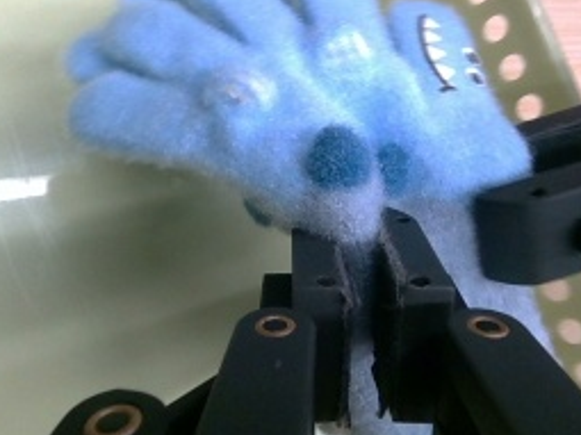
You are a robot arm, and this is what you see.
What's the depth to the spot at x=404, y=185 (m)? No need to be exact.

Roughly 0.10 meters from the viewpoint.

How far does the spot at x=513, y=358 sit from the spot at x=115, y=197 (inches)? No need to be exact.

5 inches

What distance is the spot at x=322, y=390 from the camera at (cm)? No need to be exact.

Around 8 centimeters.

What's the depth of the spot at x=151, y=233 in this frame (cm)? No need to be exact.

Depth: 17 centimeters.

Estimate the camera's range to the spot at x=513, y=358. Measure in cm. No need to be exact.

Somewhere near 6 centimeters.

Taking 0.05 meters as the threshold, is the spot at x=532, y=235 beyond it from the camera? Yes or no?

yes

